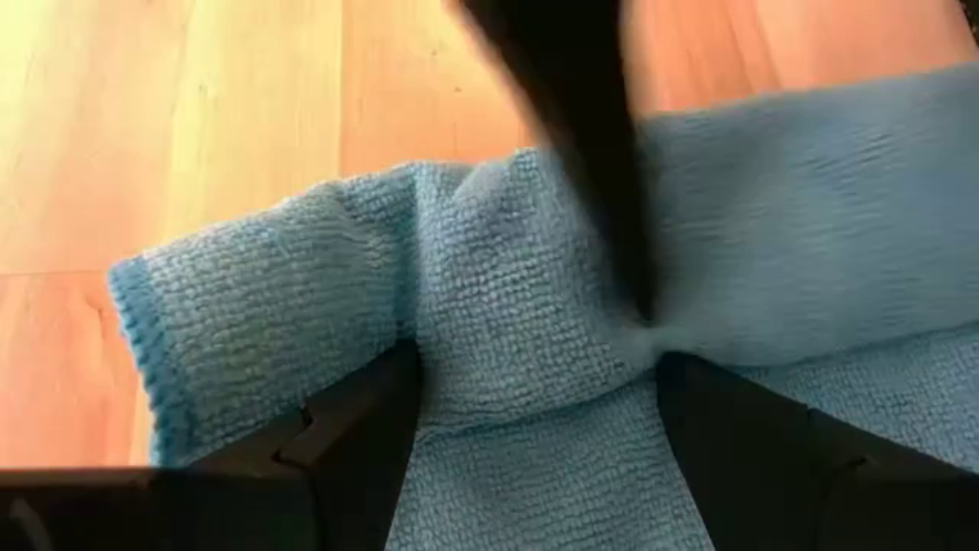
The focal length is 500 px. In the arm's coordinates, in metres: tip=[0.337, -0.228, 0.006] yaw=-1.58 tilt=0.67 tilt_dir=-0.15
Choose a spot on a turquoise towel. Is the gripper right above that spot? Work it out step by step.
Turquoise towel: at (528, 352)
Going straight down, the gripper lands at: (539, 367)
Gap right in the picture ≈ -0.005 m
Gap up in the picture ≈ 0.002 m
Picture right, in the arm's axes = (cos(yaw), sin(yaw)) = (cos(-1.58), sin(-1.58)) = (-0.009, -1.000)
Picture up, in the arm's axes = (-sin(yaw), cos(yaw)) = (1.000, -0.009)
Move = gap right × picture right + gap up × picture up = -0.005 × (-0.009, -1.000) + 0.002 × (1.000, -0.009) = (0.002, 0.005) m
Goal = tip + move = (0.337, -0.228) + (0.002, 0.005) = (0.339, -0.223) m
Distance to move = √(0.002² + 0.005²) = 0.005 m
Lined up (within 0.02 m)? 0.005 < 0.02, so yes
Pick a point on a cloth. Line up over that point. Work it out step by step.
Cloth: at (650, 323)
Going straight down, the gripper lands at: (539, 367)
Gap right in the picture ≈ 0.022 m
Gap up in the picture ≈ 0.008 m
Picture right, in the arm's axes = (cos(yaw), sin(yaw)) = (cos(-1.58), sin(-1.58)) = (-0.009, -1.000)
Picture up, in the arm's axes = (-sin(yaw), cos(yaw)) = (1.000, -0.009)
Move = gap right × picture right + gap up × picture up = 0.022 × (-0.009, -1.000) + 0.008 × (1.000, -0.009) = (0.008, -0.022) m
Goal = tip + move = (0.337, -0.228) + (0.008, -0.022) = (0.345, -0.250) m
Distance to move = √(0.008² + (-0.022)²) = 0.023 m
Lined up before moving (within 0.02 m)? 0.023 ≥ 0.02, so no
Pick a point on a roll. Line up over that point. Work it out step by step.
Roll: at (201, 352)
Going straight down, the gripper lands at: (539, 367)
Gap right in the picture ≈ -0.064 m
Gap up in the picture ≈ -0.001 m
Picture right, in the arm's axes = (cos(yaw), sin(yaw)) = (cos(-1.58), sin(-1.58)) = (-0.009, -1.000)
Picture up, in the arm's axes = (-sin(yaw), cos(yaw)) = (1.000, -0.009)
Move = gap right × picture right + gap up × picture up = -0.064 × (-0.009, -1.000) + (-0.001) × (1.000, -0.009) = (0.000, 0.064) m
Goal = tip + move = (0.337, -0.228) + (0.000, 0.064) = (0.337, -0.164) m
Distance to move = √(0.000² + 0.064²) = 0.064 m
Lined up before moving (within 0.02 m)? 0.064 ≥ 0.02, so no
